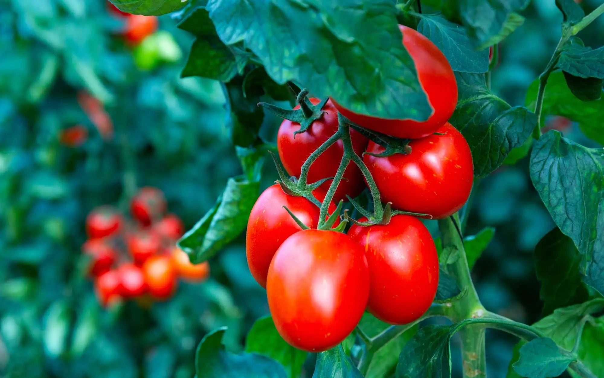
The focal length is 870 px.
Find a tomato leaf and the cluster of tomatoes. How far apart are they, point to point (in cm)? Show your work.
Tomato leaf: at (489, 124), depth ≈ 50.0 cm
Cluster of tomatoes: at (369, 253), depth ≈ 45.9 cm
Offset in the image plane ≈ 10.1 cm
Depth offset = 50.0 - 45.9 = 4.1 cm
Total distance = √(offset in the image plane² + depth offset²) = √(10.1² + 4.1²) = 10.9 cm
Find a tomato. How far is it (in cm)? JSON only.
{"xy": [317, 288], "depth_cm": 42.8}
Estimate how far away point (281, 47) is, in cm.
41.3
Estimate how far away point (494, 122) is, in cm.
49.8
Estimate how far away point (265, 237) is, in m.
0.474
